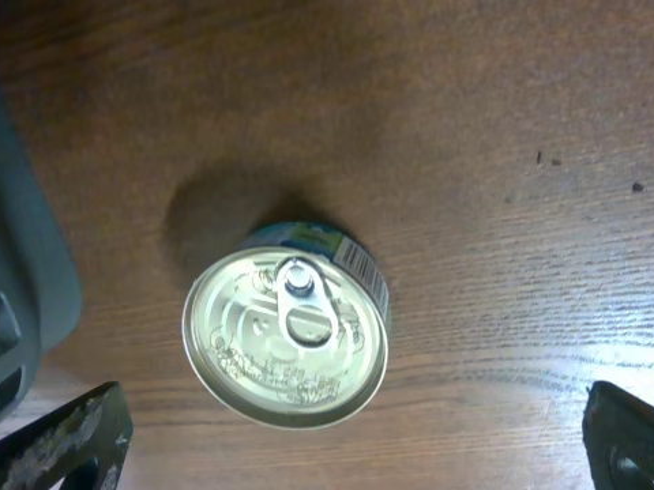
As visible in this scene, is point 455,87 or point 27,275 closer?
point 455,87

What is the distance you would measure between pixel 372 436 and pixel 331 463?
2.8 cm

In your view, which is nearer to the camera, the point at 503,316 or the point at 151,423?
the point at 503,316

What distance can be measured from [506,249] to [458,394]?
7.0 centimetres

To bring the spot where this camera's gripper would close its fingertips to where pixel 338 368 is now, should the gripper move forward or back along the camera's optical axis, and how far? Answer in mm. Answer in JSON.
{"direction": "forward", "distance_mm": 68}

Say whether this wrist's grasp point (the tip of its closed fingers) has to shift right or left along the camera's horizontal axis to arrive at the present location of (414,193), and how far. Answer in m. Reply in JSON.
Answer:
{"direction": "right", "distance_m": 0.027}

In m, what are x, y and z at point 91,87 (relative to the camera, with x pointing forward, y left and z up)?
(0.179, 0.091, 0.062)

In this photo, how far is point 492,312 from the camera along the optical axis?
0.579 feet

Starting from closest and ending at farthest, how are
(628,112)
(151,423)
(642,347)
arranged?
(628,112) < (642,347) < (151,423)

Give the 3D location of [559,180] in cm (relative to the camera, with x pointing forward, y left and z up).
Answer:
(15.5, -8.5, 2.4)

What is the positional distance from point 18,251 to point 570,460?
0.817 feet

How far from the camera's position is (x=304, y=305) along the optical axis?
0.16 metres

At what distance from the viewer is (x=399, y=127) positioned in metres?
0.16

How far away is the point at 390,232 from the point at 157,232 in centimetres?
10.0

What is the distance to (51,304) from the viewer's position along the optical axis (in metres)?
0.20

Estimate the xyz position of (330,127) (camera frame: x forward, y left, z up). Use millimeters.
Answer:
(165, -2, 44)

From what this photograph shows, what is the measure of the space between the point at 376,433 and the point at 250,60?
0.17 m

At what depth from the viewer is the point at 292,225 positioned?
0.560 feet

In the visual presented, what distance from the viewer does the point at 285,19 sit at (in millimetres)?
156

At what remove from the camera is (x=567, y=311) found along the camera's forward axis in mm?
170

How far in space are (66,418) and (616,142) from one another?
175 millimetres

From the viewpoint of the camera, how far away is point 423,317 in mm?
183

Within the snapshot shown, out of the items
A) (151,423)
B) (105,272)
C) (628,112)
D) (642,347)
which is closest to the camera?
(628,112)

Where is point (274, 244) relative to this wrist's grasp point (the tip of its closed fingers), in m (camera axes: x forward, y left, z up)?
(0.056, 0.024, 0.035)

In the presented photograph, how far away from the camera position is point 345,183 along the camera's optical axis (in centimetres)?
17.1

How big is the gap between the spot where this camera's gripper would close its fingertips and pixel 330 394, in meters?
0.08

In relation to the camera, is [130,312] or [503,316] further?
[130,312]
